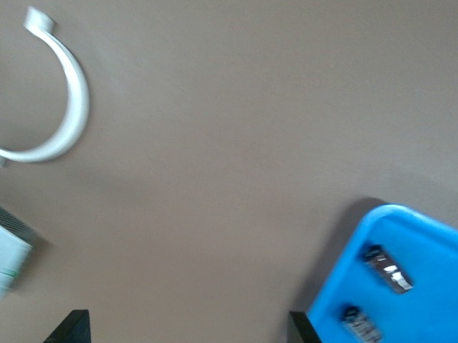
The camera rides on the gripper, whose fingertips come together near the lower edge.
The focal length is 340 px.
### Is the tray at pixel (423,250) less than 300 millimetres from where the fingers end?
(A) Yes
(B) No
B

